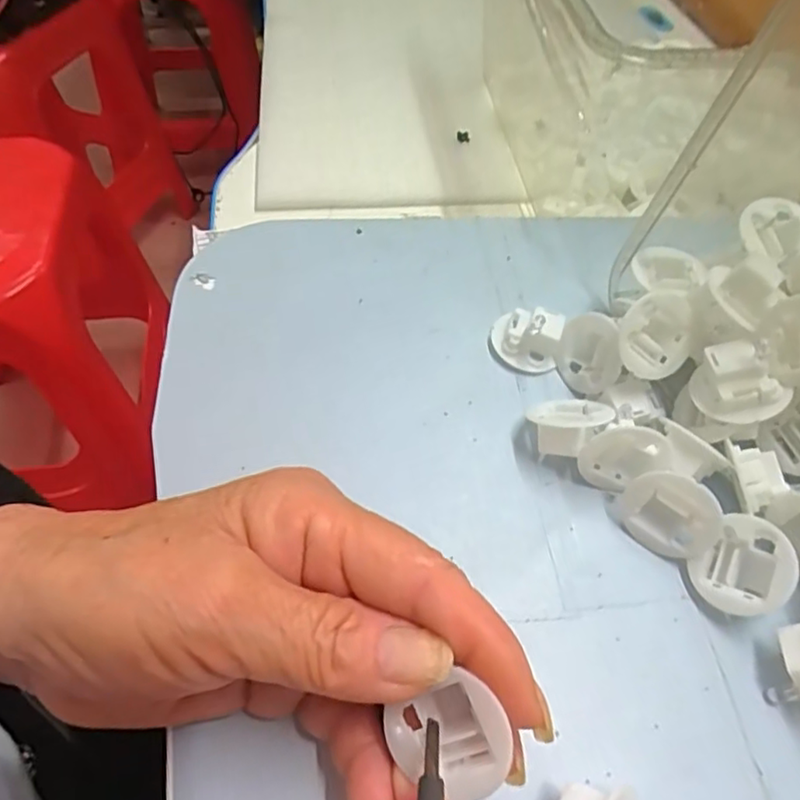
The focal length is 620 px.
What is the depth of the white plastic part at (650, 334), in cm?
24.0
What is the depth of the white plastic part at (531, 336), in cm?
26.5
